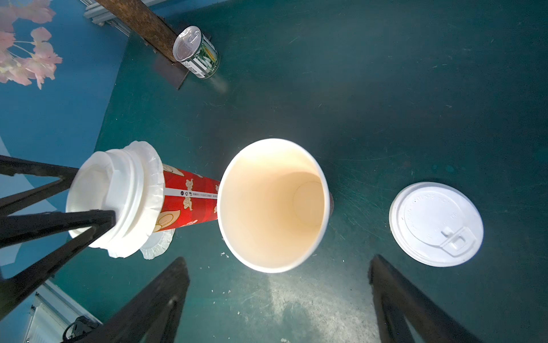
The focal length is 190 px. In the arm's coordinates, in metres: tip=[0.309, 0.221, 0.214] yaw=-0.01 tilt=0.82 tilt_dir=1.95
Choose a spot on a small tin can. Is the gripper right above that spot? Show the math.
Small tin can: pixel (195, 51)
Going straight down, the gripper lands at: (294, 259)
Error right in the picture ~ -0.224 m
Error up in the picture ~ 0.319 m
Picture right, in the arm's axes = (cos(yaw), sin(yaw)) = (cos(-0.01), sin(-0.01)) = (1.000, -0.010)
Picture up, in the arm's axes = (-sin(yaw), cos(yaw)) = (0.010, 1.000)
Move = error right * picture right + error up * picture up = -0.224 * (1.000, -0.010) + 0.319 * (0.010, 1.000) = (-0.221, 0.321) m
Goal = tip + move = (0.309, 0.221) + (-0.221, 0.321) = (0.088, 0.542) m
Length of the move = sqrt((-0.221)**2 + 0.321**2) = 0.390 m
Lined up (within 0.02 m)? 0.390 >= 0.02, so no
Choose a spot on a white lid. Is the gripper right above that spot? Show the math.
White lid: pixel (436, 225)
Going straight down, the gripper lands at: (294, 259)
Error right in the picture ~ 0.126 m
Error up in the picture ~ 0.017 m
Picture right, in the arm's axes = (cos(yaw), sin(yaw)) = (cos(-0.01), sin(-0.01)) = (1.000, -0.010)
Picture up, in the arm's axes = (-sin(yaw), cos(yaw)) = (0.010, 1.000)
Move = error right * picture right + error up * picture up = 0.126 * (1.000, -0.010) + 0.017 * (0.010, 1.000) = (0.126, 0.016) m
Goal = tip + move = (0.309, 0.221) + (0.126, 0.016) = (0.435, 0.237) m
Length of the move = sqrt(0.126**2 + 0.016**2) = 0.127 m
Lined up (within 0.02 m)? 0.127 >= 0.02, so no
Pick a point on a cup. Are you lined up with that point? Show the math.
Cup: pixel (252, 192)
Going straight down, the gripper lands at: (294, 259)
Error right in the picture ~ -0.050 m
Error up in the picture ~ 0.046 m
Picture right, in the arm's axes = (cos(yaw), sin(yaw)) = (cos(-0.01), sin(-0.01)) = (1.000, -0.010)
Picture up, in the arm's axes = (-sin(yaw), cos(yaw)) = (0.010, 1.000)
Move = error right * picture right + error up * picture up = -0.050 * (1.000, -0.010) + 0.046 * (0.010, 1.000) = (-0.050, 0.046) m
Goal = tip + move = (0.309, 0.221) + (-0.050, 0.046) = (0.259, 0.267) m
Length of the move = sqrt((-0.050)**2 + 0.046**2) = 0.068 m
Lined up (within 0.02 m)? 0.068 >= 0.02, so no
